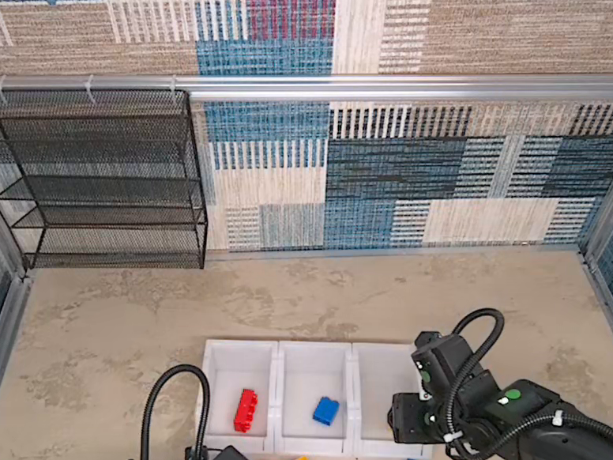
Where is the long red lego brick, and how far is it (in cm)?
(247, 399), 99.3 cm
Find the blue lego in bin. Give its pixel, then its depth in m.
(326, 410), 0.996 m
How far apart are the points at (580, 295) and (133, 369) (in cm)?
85.9
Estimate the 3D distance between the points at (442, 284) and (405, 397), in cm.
47.6
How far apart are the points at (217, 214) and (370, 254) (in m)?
0.332
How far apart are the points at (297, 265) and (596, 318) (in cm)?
57.6
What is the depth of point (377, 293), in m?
1.172
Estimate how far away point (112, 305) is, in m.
1.155
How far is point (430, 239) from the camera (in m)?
1.259
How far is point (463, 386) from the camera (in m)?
0.661
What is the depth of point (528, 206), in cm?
119.6
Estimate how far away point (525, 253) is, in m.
1.248
